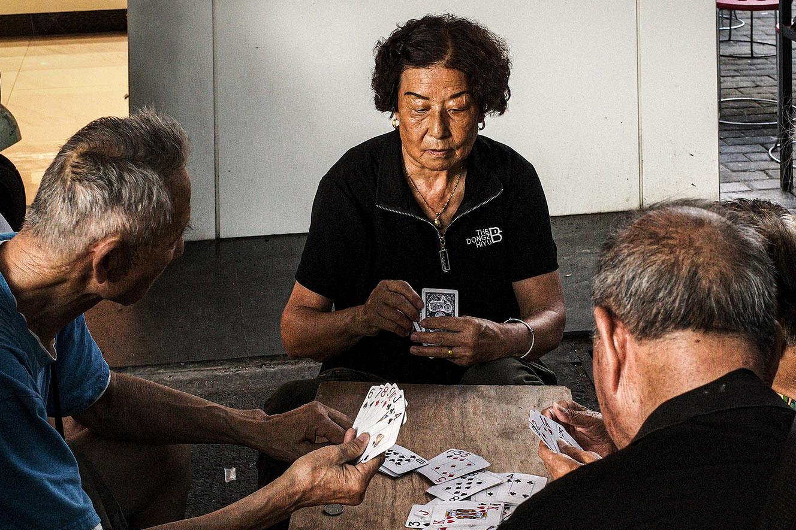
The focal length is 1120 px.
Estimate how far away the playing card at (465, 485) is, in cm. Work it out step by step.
Opposite edges: (435, 497), (501, 476)
Actual size ~ 14.1 cm
Size in the image = sqrt((501 - 435)**2 + (497 - 476)**2) = 69 px
Distance from the camera = focal length * actual size / size in the image = 1120 * 14.1 / 69 = 228.9 cm
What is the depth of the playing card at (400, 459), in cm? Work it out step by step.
Opposite edges: (386, 450), (421, 466)
Actual size ~ 8.3 cm
Size in the image = sqrt((421 - 386)**2 + (466 - 450)**2) = 38 px
Distance from the camera = focal length * actual size / size in the image = 1120 * 8.3 / 38 = 244.6 cm
